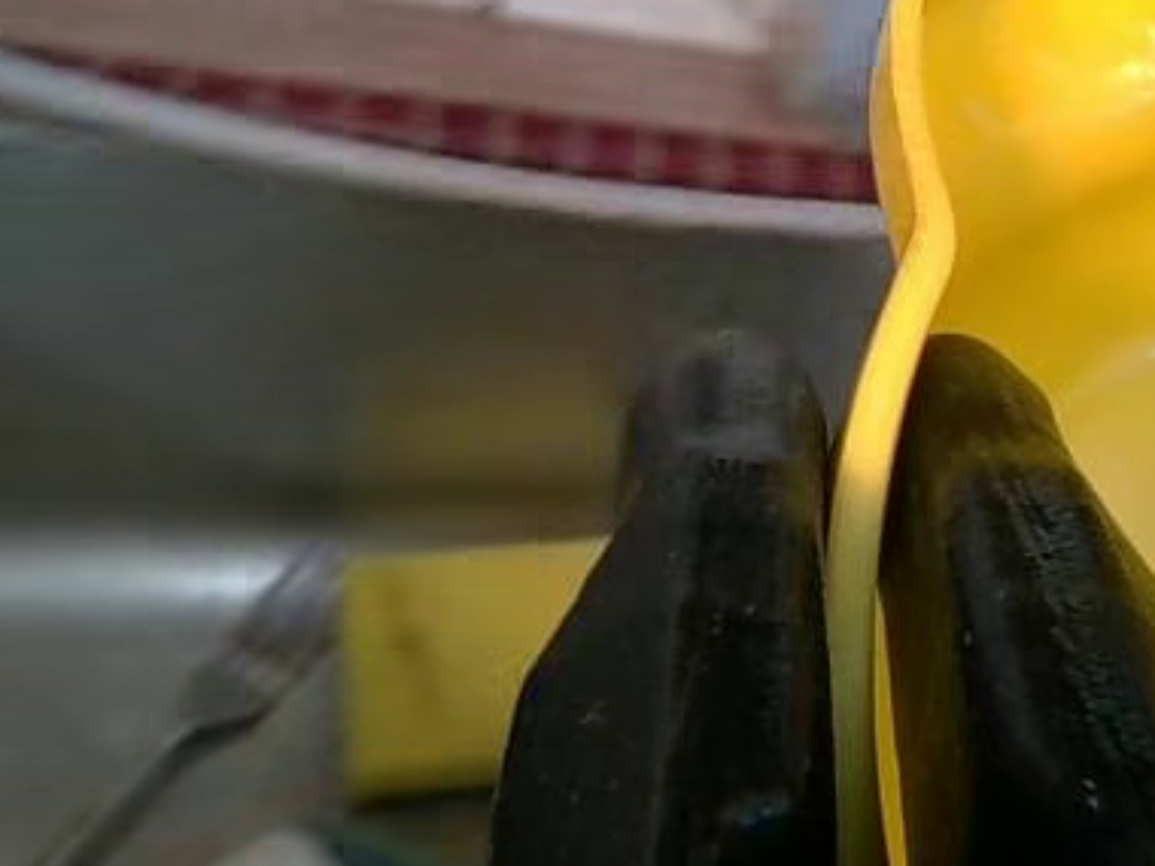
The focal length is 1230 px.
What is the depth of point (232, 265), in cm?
30.7
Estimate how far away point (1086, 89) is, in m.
0.131
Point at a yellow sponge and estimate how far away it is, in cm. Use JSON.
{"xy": [445, 630], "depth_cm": 34.1}
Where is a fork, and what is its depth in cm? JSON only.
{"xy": [278, 642], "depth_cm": 34.3}
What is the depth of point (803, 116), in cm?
36.3
